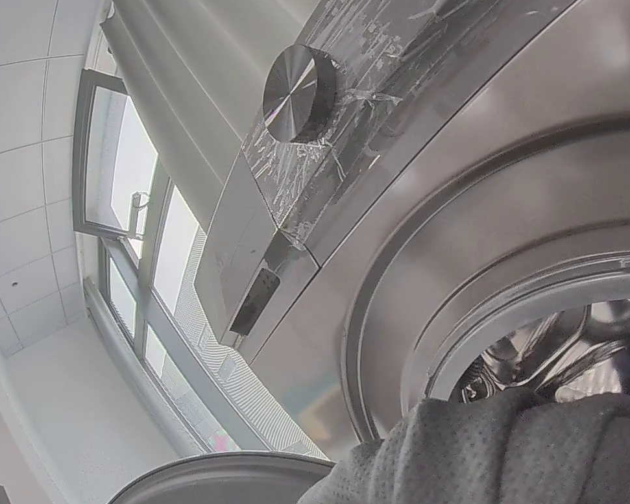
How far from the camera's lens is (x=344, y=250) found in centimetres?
22.6

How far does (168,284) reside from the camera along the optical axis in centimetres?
253.3

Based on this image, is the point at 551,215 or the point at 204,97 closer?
the point at 551,215

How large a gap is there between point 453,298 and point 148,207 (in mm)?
2417

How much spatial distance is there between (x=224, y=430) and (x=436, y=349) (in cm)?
288.5

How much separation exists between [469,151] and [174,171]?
142.8cm

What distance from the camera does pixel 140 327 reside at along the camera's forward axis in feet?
10.488

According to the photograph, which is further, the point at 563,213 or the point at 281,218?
the point at 281,218

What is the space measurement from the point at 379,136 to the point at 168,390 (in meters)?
3.815

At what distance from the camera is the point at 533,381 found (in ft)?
1.459

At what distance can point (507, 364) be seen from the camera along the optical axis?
0.475 metres

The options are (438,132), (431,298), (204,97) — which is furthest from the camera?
(204,97)

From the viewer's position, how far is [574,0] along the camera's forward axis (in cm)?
9.7

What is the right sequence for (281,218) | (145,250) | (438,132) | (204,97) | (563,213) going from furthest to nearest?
(145,250) > (204,97) > (281,218) > (438,132) > (563,213)

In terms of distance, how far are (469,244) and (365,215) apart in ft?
0.213

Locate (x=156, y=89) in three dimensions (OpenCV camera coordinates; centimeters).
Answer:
(-67.5, -65.5, 135.3)

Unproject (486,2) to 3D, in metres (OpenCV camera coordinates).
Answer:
(0.066, -0.116, 0.121)

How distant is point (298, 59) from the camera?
19.3 centimetres

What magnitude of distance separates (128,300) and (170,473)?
10.670ft

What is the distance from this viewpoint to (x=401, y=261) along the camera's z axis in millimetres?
210

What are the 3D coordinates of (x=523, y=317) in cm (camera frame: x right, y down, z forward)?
(11.1, 3.5, 15.7)

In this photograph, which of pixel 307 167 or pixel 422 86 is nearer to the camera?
pixel 422 86

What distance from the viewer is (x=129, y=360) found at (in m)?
3.420
